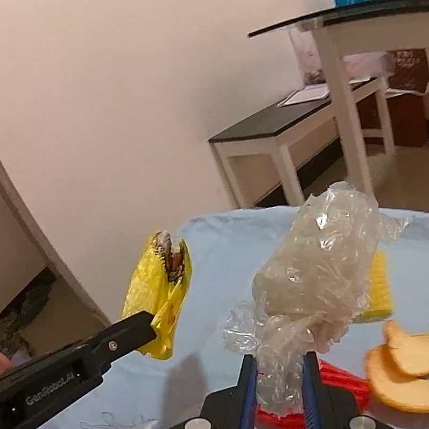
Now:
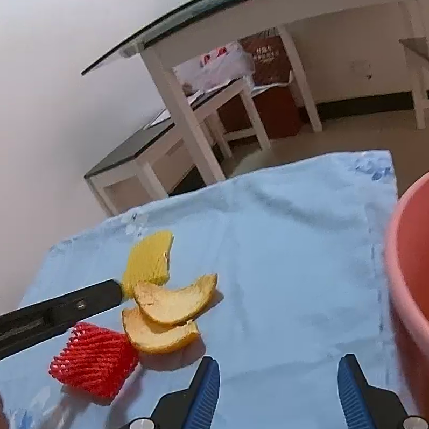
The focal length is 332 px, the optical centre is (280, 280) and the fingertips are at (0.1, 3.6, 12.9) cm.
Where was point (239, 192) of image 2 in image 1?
out of view
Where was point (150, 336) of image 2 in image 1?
[390, 386]
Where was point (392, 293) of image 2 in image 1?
out of view
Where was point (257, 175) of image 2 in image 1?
out of view
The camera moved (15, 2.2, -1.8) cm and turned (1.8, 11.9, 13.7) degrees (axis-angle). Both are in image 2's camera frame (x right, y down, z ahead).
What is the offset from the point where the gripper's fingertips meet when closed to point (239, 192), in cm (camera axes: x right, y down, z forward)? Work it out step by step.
Match in image 1: out of view, so can't triangulate
Depth ≈ 34.8 cm
Right of the camera ≈ -4.5 cm
Down from the camera ≈ -9.5 cm
From the fingertips = (right, down, depth) - fingertips = (-4.5, -9.5, 34.8) - (0.1, 3.6, 12.9) = (-4.6, -13.1, 21.9) cm
Would the fingertips close on that exact spot? no
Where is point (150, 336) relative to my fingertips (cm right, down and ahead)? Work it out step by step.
Match in image 1: (390, 386)
Lens distortion: too large to triangulate
Depth ≈ 24.2 cm
Right of the camera ≈ -10.1 cm
Down from the camera ≈ 4.4 cm
From the fingertips = (right, down, depth) - fingertips = (-10.1, 4.4, 24.2) - (0.1, 3.6, 12.9) = (-10.2, 0.8, 11.3) cm
Would the fingertips close on that exact spot? no
